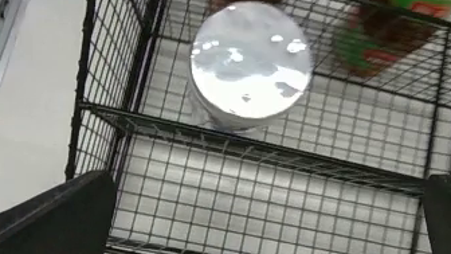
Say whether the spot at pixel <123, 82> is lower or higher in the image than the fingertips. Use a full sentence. The spot at pixel <123, 82> is higher in the image.
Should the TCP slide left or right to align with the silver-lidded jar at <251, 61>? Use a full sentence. The silver-lidded jar at <251, 61> lies to the gripper's left.
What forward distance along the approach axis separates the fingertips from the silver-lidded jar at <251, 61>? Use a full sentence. Along the gripper's pointing direction, the silver-lidded jar at <251, 61> lies ahead of the fingertips by 0.097 metres.
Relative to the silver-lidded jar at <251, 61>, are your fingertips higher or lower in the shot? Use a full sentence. The fingertips are lower in the shot.
